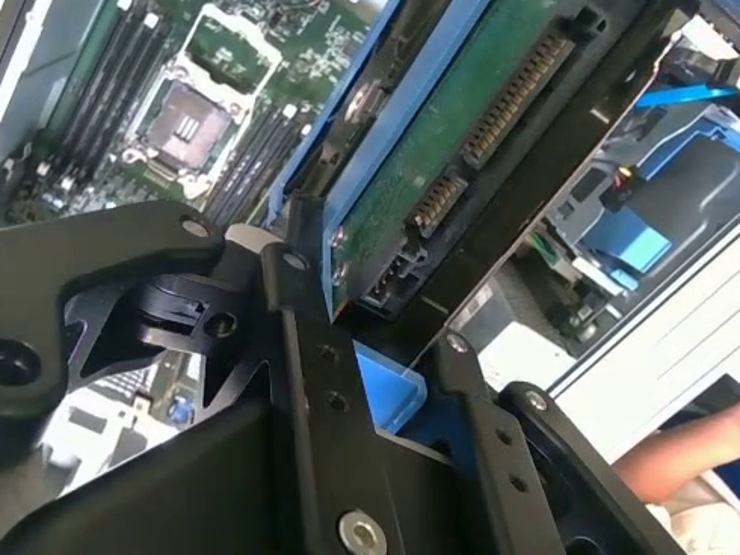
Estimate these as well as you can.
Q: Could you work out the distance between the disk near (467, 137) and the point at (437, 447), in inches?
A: 2.3
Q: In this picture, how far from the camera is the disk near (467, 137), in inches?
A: 4.5
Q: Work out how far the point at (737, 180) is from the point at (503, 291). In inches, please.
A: 6.4
